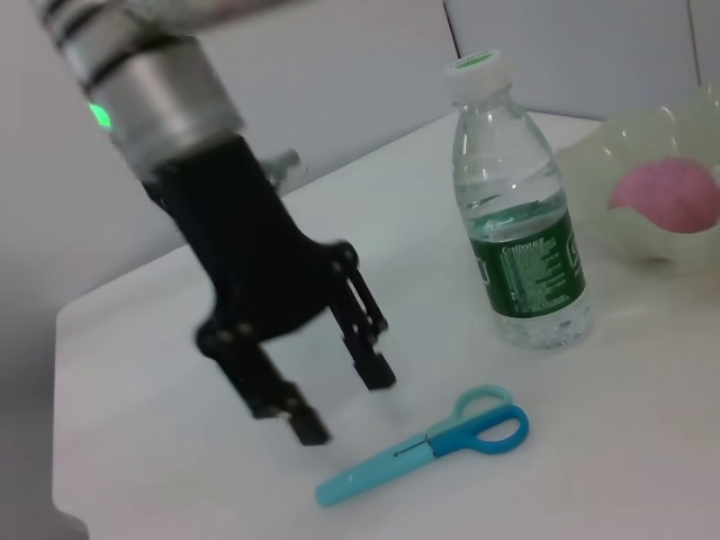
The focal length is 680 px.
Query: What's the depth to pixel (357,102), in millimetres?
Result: 905 millimetres
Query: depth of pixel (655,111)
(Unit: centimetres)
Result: 55.6 centimetres
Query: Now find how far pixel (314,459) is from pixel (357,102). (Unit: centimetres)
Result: 59.7 centimetres
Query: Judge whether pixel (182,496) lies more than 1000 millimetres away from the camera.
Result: no
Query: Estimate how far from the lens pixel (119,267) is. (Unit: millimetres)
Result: 858 millimetres
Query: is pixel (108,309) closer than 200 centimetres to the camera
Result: yes
